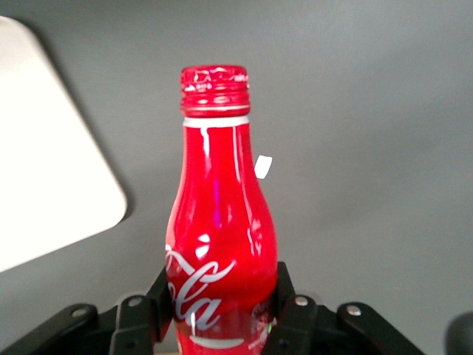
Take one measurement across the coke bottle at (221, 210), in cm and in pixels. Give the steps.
Actual size ≈ 4.2 cm
Opposite edges: (172, 210), (268, 210)
Apparent size = 268 - 172 = 96 px
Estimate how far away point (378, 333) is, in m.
0.086
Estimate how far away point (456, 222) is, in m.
0.401
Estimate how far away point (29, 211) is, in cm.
36.4
